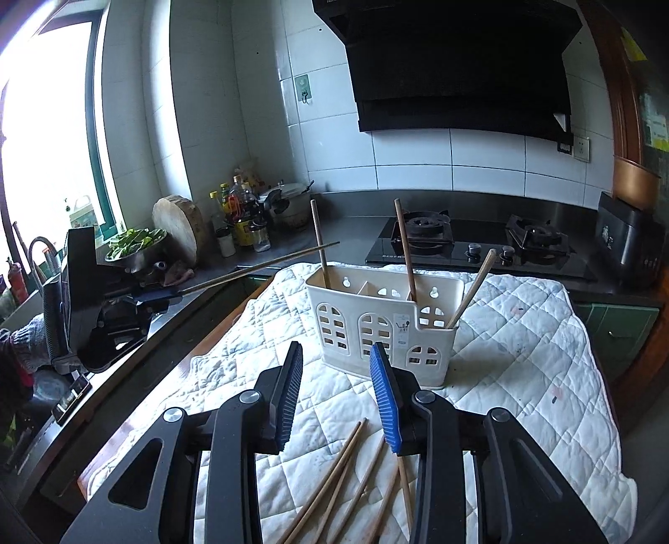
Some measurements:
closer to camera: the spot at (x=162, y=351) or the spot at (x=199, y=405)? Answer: The spot at (x=199, y=405).
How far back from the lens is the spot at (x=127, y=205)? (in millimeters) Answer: 838 mm.
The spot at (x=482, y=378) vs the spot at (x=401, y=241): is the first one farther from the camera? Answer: No.
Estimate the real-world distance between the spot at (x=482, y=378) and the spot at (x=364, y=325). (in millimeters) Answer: 201 mm.
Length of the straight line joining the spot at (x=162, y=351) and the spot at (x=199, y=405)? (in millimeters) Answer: 360 mm.
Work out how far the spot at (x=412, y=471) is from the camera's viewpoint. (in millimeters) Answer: 224 mm.
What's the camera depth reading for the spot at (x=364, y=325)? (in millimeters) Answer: 308 mm.
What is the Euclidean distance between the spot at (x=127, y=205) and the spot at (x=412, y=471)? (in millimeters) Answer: 1312 mm.
